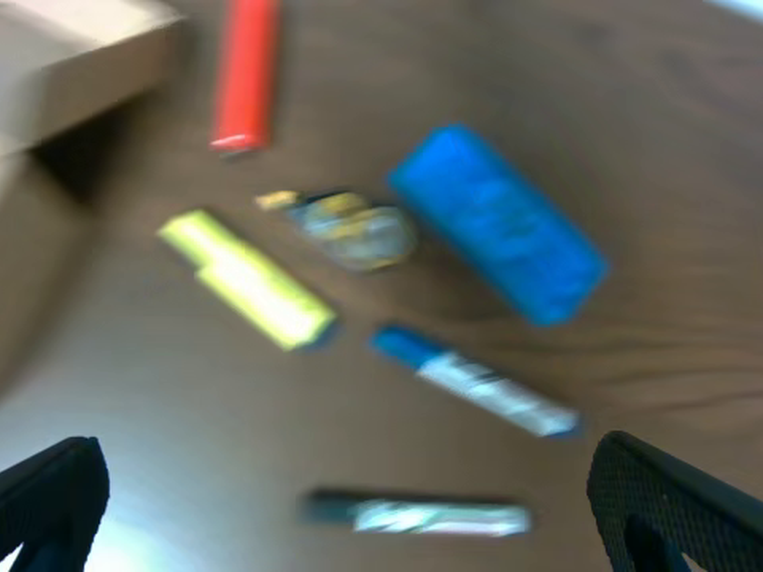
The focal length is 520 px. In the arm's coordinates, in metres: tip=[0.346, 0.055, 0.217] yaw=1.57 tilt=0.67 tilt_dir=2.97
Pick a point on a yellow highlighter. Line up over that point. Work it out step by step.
Yellow highlighter: pixel (239, 272)
Going straight down, the gripper lands at: (293, 424)
Offset right in the image: about -0.036 m
Offset up in the image: about 0.090 m
Image right, in the arm's axes = (cos(yaw), sin(yaw)) = (cos(1.57), sin(1.57)) = (0.001, 1.000)
Image up, in the arm's axes = (-sin(yaw), cos(yaw)) = (-1.000, 0.001)
Move = offset right * image right + offset up * image up = -0.036 * (0.001, 1.000) + 0.090 * (-1.000, 0.001) = (-0.090, -0.036) m
Target = tip + move = (0.346, 0.055) + (-0.090, -0.036) = (0.256, 0.019) m
Length of the move = sqrt((-0.090)^2 + (-0.036)^2) = 0.097 m
Lined up before moving (within 0.02 m)? 0.097 >= 0.02, so no
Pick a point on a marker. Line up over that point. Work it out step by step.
Marker: pixel (458, 374)
Going straight down, the gripper lands at: (293, 424)
Offset right in the image: about 0.102 m
Offset up in the image: about 0.032 m
Image right, in the arm's axes = (cos(yaw), sin(yaw)) = (cos(1.57), sin(1.57)) = (0.001, 1.000)
Image up, in the arm's axes = (-sin(yaw), cos(yaw)) = (-1.000, 0.001)
Move = offset right * image right + offset up * image up = 0.102 * (0.001, 1.000) + 0.032 * (-1.000, 0.001) = (-0.032, 0.102) m
Target = tip + move = (0.346, 0.055) + (-0.032, 0.102) = (0.314, 0.157) m
Length of the move = sqrt((-0.032)^2 + 0.102^2) = 0.107 m
Lined up before moving (within 0.02 m)? 0.107 >= 0.02, so no
